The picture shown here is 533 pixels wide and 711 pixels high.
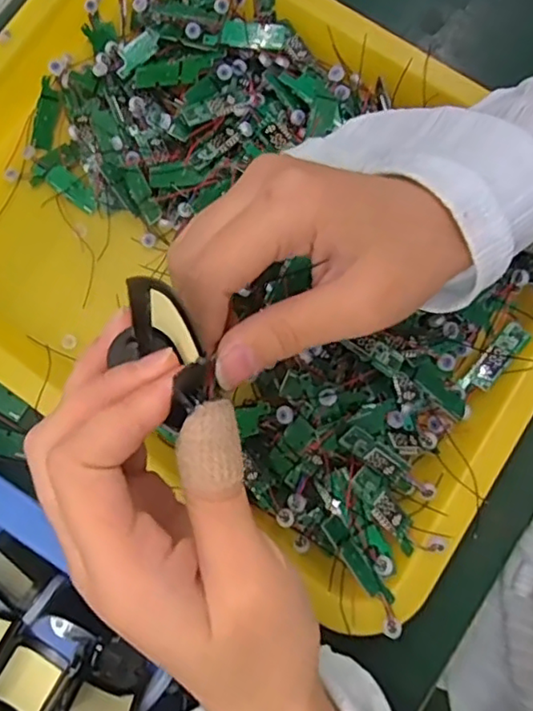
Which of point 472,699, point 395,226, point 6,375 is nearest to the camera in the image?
point 395,226

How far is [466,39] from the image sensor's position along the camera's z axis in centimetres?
34.5

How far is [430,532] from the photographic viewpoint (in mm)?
293

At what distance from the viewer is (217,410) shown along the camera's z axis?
0.580 ft

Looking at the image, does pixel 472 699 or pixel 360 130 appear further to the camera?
pixel 472 699

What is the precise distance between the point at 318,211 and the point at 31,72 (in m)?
0.23

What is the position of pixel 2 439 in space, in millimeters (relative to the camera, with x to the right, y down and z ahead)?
(-138, 42, 310)

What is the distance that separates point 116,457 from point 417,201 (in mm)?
127

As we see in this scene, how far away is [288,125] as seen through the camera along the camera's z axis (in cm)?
30.1

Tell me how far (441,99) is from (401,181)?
0.13 metres

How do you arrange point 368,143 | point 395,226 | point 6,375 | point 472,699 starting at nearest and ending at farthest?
point 395,226 < point 368,143 < point 6,375 < point 472,699

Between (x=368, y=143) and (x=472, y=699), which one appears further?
(x=472, y=699)

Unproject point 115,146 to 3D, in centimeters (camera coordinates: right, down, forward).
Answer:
(-8.2, -11.4, 30.9)

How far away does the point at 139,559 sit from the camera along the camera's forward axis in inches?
6.35

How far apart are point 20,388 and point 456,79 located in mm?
271

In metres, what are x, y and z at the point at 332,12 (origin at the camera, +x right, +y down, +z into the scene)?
(0.036, -0.184, 0.304)

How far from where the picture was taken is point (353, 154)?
0.25 metres

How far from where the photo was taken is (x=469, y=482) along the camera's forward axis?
292mm

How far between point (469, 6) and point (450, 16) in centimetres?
1.3

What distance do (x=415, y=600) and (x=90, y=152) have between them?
10.69 inches

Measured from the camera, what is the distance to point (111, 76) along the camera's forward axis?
304mm

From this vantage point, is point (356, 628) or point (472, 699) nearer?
point (356, 628)

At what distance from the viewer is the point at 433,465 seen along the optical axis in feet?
1.02
